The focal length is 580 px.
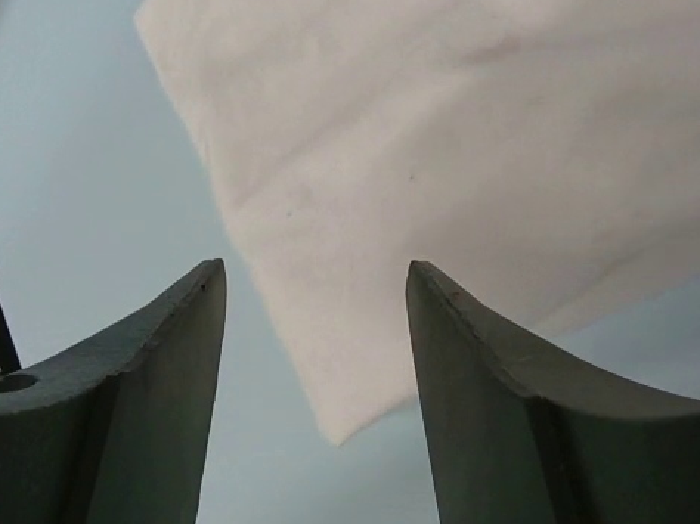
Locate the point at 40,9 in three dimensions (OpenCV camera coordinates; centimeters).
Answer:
(-24.3, -19.8, 41.9)

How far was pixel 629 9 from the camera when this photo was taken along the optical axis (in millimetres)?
193

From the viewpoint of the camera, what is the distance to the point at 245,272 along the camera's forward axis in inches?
12.27

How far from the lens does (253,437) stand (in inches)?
12.64

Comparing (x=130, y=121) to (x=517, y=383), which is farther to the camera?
(x=130, y=121)

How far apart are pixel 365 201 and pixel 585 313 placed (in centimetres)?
10.3

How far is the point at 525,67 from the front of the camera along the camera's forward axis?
8.33 inches

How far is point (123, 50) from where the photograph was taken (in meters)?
0.37

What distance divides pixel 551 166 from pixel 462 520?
0.14 meters

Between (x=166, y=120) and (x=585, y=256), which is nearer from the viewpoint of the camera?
(x=585, y=256)

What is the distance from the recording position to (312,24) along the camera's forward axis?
0.895 ft

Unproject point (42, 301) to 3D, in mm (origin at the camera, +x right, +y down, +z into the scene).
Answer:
(-243, 31, 435)

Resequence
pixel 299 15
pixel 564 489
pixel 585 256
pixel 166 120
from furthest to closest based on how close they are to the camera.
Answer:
pixel 166 120 → pixel 299 15 → pixel 585 256 → pixel 564 489

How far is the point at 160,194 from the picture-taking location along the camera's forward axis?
0.35 meters

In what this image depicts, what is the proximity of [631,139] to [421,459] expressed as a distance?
0.530 feet

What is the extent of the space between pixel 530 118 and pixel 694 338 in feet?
0.32

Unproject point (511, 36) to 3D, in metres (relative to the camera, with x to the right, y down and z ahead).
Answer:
(0.061, -0.086, 0.213)

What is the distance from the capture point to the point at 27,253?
17.48 inches

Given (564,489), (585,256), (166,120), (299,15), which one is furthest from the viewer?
(166,120)

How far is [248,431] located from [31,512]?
0.889ft

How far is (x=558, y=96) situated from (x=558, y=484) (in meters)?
0.17

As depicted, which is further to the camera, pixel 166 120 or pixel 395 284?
pixel 166 120

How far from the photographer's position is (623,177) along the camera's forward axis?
0.20 m
